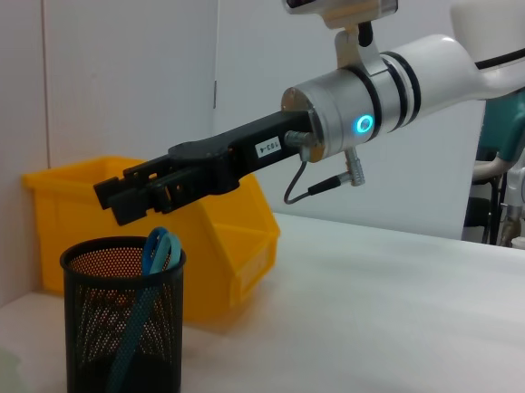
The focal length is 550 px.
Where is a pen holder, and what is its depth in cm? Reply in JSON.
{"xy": [106, 287], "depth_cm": 33.4}
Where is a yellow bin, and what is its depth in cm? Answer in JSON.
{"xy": [213, 235], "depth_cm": 46.2}
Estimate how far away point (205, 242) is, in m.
0.467
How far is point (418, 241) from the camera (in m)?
0.783
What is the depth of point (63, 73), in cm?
55.4
